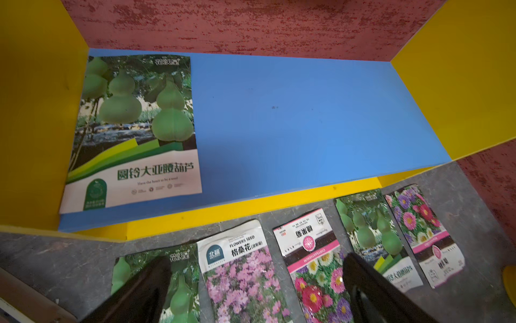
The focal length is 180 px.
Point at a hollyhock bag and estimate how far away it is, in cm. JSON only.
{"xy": [235, 260], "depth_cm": 28.7}
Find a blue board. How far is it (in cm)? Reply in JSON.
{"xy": [301, 123], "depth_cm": 24.2}
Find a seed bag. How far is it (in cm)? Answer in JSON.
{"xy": [438, 253], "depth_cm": 37.4}
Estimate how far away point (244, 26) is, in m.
0.39
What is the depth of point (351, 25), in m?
0.47
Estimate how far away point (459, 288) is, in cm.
35.4
